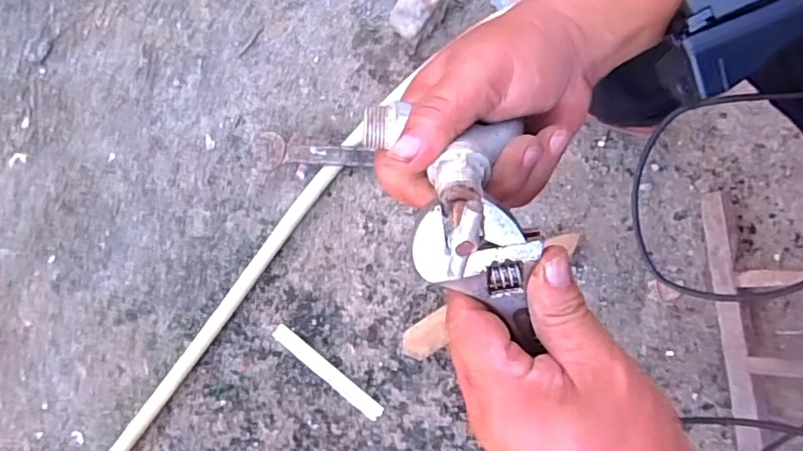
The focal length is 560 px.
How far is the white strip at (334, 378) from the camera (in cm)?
74.3
